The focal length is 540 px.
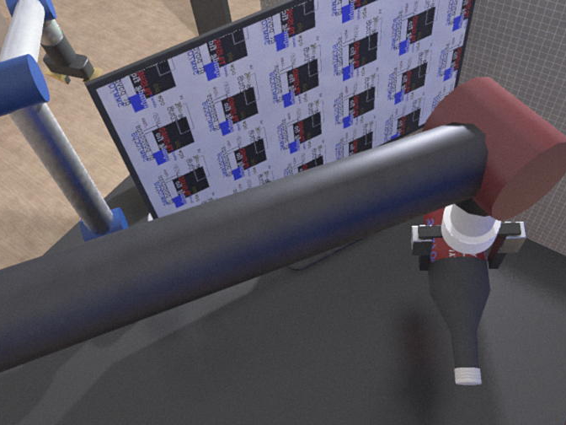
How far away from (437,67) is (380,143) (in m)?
0.160

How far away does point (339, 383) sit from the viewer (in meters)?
0.872

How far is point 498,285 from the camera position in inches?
37.21

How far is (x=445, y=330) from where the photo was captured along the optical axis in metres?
0.906

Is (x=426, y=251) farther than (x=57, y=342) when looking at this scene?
Yes

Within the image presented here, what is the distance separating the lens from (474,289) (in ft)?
2.227

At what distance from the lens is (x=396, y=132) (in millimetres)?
979

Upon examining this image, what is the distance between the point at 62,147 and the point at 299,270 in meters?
0.472

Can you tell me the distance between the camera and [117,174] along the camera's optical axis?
7.765 feet

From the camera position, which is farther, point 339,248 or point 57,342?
point 339,248

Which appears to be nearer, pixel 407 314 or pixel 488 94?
pixel 488 94

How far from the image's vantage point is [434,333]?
35.65 inches

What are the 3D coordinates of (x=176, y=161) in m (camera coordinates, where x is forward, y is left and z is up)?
(0.764, 0.151, 0.072)

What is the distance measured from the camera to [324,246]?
0.382 meters

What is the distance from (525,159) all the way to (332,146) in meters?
0.538

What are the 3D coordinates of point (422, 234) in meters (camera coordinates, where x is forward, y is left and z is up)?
(0.615, -0.158, -0.025)

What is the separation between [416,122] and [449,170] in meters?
0.616
